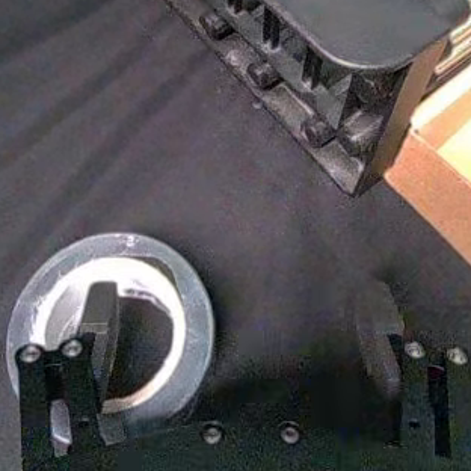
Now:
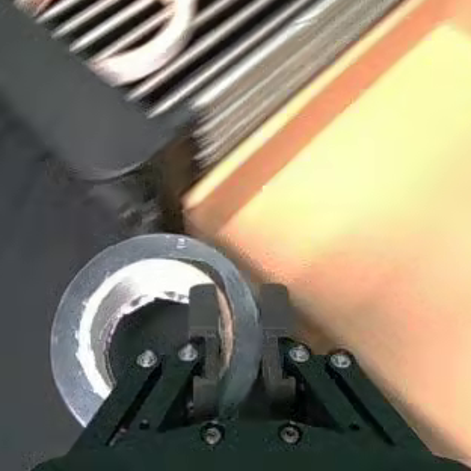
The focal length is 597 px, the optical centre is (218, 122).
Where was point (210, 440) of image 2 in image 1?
on the gripper
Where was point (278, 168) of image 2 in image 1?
out of view
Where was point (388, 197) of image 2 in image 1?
out of view
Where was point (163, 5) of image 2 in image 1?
out of view
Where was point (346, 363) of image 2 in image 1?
on the gripper
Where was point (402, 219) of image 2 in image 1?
out of view
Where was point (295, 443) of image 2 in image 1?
on the gripper
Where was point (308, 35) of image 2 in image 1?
out of view
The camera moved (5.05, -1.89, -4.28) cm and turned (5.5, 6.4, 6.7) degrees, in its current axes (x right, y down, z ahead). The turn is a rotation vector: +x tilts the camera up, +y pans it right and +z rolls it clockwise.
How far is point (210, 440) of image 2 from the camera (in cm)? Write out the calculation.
Match in image 1: it moves with the camera, so can't triangulate
Estimated depth ≈ 11.9 cm
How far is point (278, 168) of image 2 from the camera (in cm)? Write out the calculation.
Match in image 1: out of view, so can't triangulate
Estimated depth ≈ 27.7 cm
